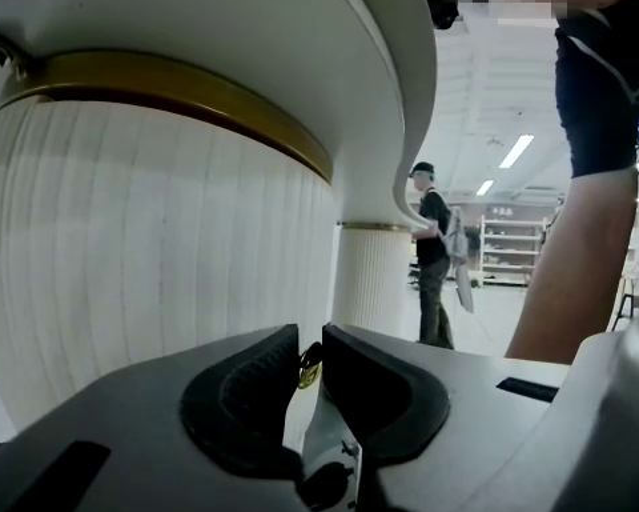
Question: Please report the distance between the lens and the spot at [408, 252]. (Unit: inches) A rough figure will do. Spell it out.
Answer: thirty-one inches

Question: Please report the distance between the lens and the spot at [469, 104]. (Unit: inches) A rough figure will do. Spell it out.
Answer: sixty-six inches

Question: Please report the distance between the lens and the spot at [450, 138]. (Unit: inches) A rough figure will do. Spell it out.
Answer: ninety-three inches

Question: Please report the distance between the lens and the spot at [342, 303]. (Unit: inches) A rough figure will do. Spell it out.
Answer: thirty-two inches

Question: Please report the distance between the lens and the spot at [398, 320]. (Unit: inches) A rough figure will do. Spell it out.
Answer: thirty-four inches

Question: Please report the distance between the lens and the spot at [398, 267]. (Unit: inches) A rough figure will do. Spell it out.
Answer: thirty-one inches

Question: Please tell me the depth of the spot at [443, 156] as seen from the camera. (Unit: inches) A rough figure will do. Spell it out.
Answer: one hundred fourteen inches

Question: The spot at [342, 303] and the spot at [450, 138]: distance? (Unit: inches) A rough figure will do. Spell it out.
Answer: one hundred twenty inches

